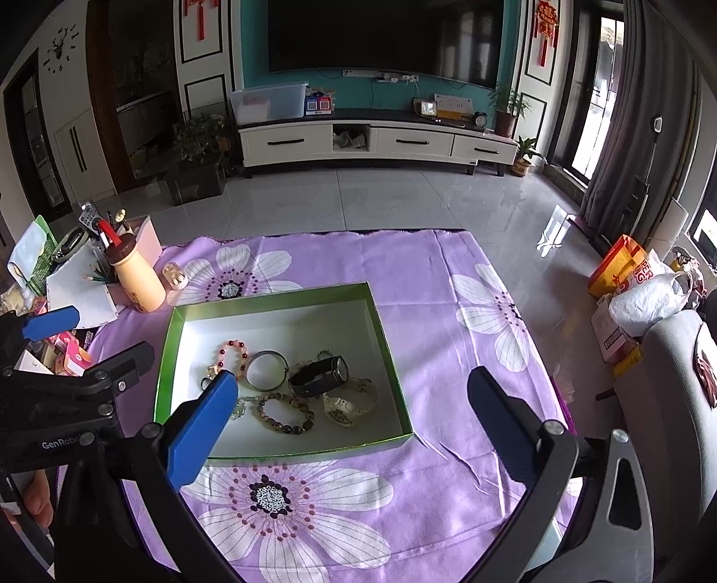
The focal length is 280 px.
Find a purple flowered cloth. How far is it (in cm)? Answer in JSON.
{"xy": [416, 511], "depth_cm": 23.2}
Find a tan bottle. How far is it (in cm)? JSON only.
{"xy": [140, 282], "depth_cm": 36.5}
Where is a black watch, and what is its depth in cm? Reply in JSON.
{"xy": [322, 383], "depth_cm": 29.6}
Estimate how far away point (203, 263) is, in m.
0.492
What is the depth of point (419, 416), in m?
0.314
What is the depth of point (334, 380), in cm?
29.8
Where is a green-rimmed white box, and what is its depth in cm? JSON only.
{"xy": [337, 318], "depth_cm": 40.6}
